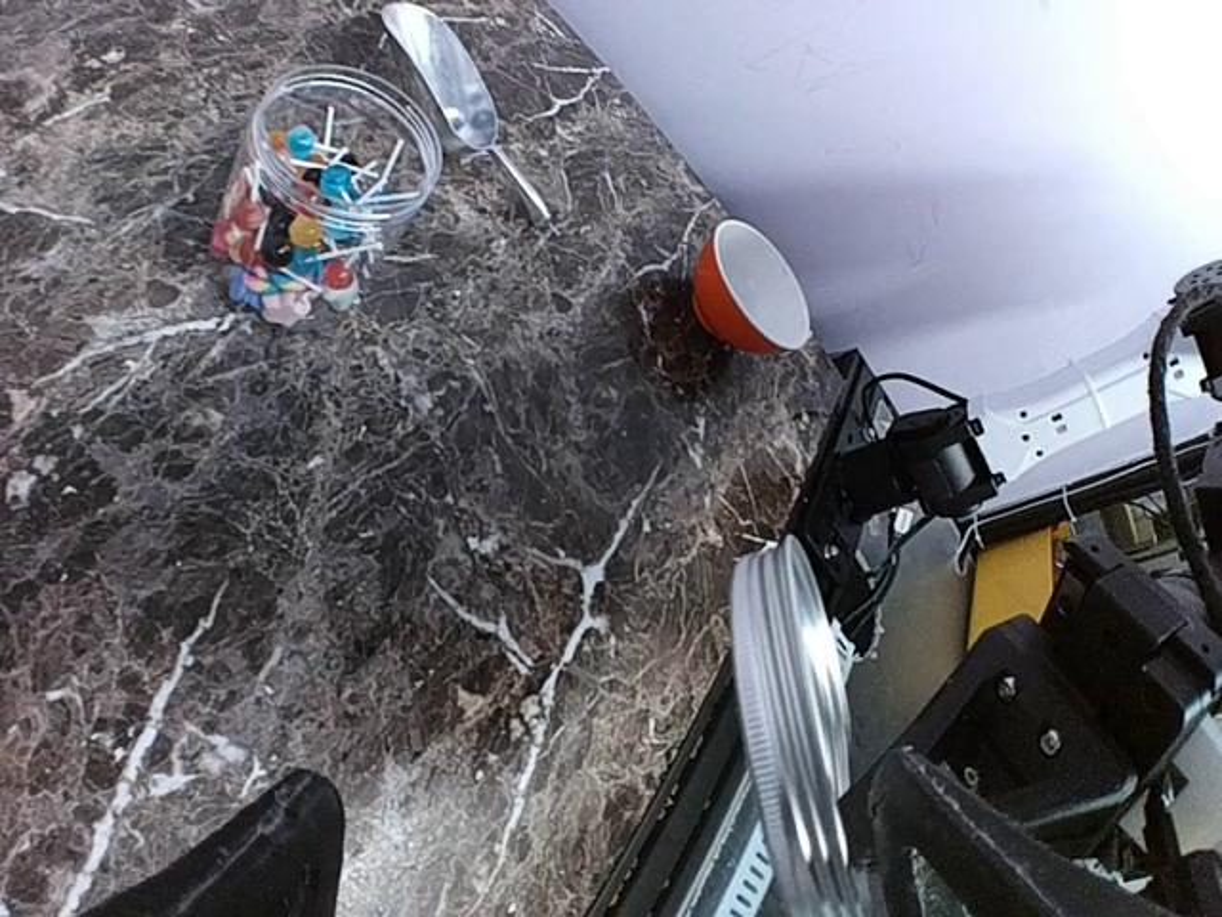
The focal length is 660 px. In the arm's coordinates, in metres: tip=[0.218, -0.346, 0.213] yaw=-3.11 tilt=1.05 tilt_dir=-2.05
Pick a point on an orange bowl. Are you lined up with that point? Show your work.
Orange bowl: pixel (728, 295)
Where the gripper would land if lowered vertically: (292, 757)
Gap right in the picture ≈ 0.239 m
Gap up in the picture ≈ 0.312 m
Picture right, in the arm's axes = (cos(yaw), sin(yaw)) = (cos(-3.11), sin(-3.11)) = (-1.000, -0.032)
Picture up, in the arm's axes = (-sin(yaw), cos(yaw)) = (0.032, -1.000)
Move = gap right × picture right + gap up × picture up = 0.239 × (-1.000, -0.032) + 0.312 × (0.032, -1.000) = (-0.229, -0.320) m
Target = tip + move = (0.218, -0.346) + (-0.229, -0.320) = (-0.011, -0.666) m
Distance to move = √((-0.229)² + (-0.320)²) = 0.393 m
Lined up (within 0.02 m)? 0.393 ≥ 0.02, so no
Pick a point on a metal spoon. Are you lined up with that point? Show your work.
Metal spoon: pixel (430, 42)
Where the gripper would land if lowered vertically: (292, 757)
Gap right in the picture ≈ -0.019 m (as if seen from straight overhead; perspective puts the point's pixel right of the landing spot)
Gap up in the picture ≈ 0.388 m
Picture right, in the arm's axes = (cos(yaw), sin(yaw)) = (cos(-3.11), sin(-3.11)) = (-1.000, -0.032)
Picture up, in the arm's axes = (-sin(yaw), cos(yaw)) = (0.032, -1.000)
Move = gap right × picture right + gap up × picture up = -0.019 × (-1.000, -0.032) + 0.388 × (0.032, -1.000) = (0.031, -0.387) m
Target = tip + move = (0.218, -0.346) + (0.031, -0.387) = (0.249, -0.733) m
Distance to move = √(0.031² + (-0.387)²) = 0.388 m
Lined up (within 0.02 m)? 0.388 ≥ 0.02, so no
